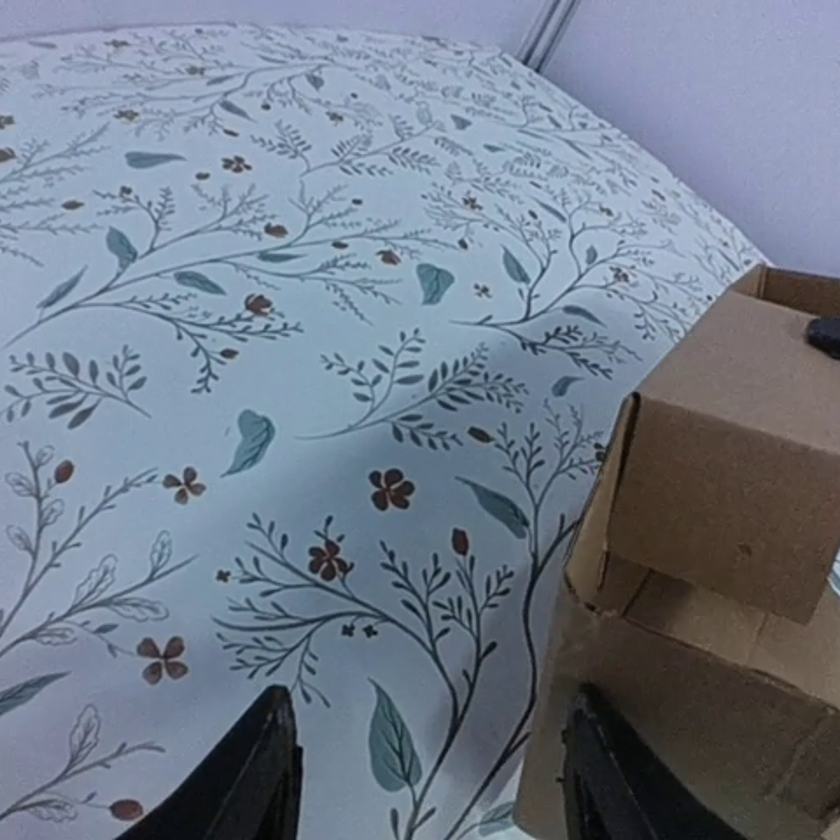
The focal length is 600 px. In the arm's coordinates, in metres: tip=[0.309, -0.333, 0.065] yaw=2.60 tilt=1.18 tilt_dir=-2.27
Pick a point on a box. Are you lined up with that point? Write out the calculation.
Box: pixel (760, 707)
Spot straight below the gripper: (339, 761)
Offset right in the picture ≈ 0.044 m
Offset up in the picture ≈ -0.006 m, ignoring height (the point only appears above the landing spot because of the viewpoint)
Picture right, in the arm's axes = (cos(yaw), sin(yaw)) = (cos(2.60), sin(2.60)) = (-0.857, 0.516)
Picture up, in the arm's axes = (-sin(yaw), cos(yaw)) = (-0.516, -0.857)
Move = offset right * picture right + offset up * picture up = 0.044 * (-0.857, 0.516) + (-0.006) * (-0.516, -0.857) = (-0.035, 0.028) m
Target = tip + move = (0.309, -0.333) + (-0.035, 0.028) = (0.274, -0.305) m
Length of the move = sqrt((-0.035)^2 + 0.028^2) = 0.045 m
Lined up (within 0.02 m)? 0.045 >= 0.02, so no
